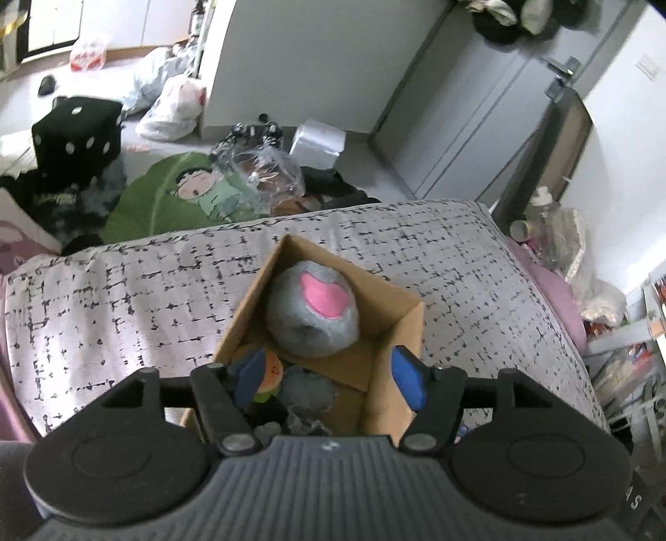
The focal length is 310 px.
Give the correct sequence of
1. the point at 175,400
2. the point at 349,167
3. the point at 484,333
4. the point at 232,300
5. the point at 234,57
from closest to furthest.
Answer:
the point at 175,400 → the point at 232,300 → the point at 484,333 → the point at 234,57 → the point at 349,167

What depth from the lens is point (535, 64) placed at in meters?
0.760

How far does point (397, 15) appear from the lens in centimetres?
94.2

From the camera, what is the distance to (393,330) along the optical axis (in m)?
0.321

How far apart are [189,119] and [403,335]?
1.190 meters

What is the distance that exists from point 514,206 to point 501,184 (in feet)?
1.434

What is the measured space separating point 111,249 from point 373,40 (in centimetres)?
131.4

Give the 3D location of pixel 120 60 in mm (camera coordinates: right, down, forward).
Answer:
(-1392, -1441, 1308)

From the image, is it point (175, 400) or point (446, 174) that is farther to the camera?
point (446, 174)

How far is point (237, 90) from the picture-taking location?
102.5 cm

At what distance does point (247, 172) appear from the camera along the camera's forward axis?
3.257ft

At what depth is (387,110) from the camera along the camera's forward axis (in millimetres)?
1437

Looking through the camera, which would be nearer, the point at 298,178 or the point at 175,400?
the point at 175,400

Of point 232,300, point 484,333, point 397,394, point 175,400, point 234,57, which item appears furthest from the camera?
point 234,57

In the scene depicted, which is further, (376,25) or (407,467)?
(376,25)

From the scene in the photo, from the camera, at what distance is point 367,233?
45.4 cm

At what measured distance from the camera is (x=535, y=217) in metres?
0.706

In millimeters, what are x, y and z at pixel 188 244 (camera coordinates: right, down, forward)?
(-163, -39, 331)

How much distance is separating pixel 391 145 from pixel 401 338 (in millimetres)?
1423

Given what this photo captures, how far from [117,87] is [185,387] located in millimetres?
1867

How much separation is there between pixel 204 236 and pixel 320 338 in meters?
0.188

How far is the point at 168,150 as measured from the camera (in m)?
1.028

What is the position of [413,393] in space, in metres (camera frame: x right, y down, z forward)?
(0.030, 0.042, 0.104)
